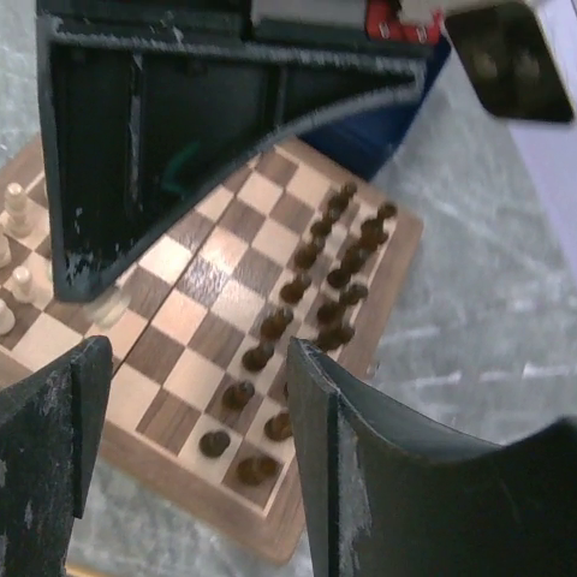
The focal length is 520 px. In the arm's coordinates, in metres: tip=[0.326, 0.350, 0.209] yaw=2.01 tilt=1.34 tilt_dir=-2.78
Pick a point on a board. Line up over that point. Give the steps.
Board: pixel (173, 415)
Going straight down, the gripper lands at: (126, 447)
Gap right in the image ≈ 0.027 m
Gap up in the image ≈ 0.019 m
Image right, in the arm's axes = (cos(yaw), sin(yaw)) = (cos(2.01), sin(2.01)) = (-0.425, 0.905)
Image up, in the arm's axes = (-sin(yaw), cos(yaw)) = (-0.905, -0.425)
Move = gap right · image right + gap up · image up = 0.027 · (-0.425, 0.905) + 0.019 · (-0.905, -0.425) = (-0.029, 0.016) m
Target = tip + move = (0.326, 0.350) + (-0.029, 0.016) = (0.297, 0.366) m
Length of the move = √((-0.029)² + 0.016²) = 0.033 m
Lined up before moving (within 0.02 m)? 0.033 ≥ 0.02, so no
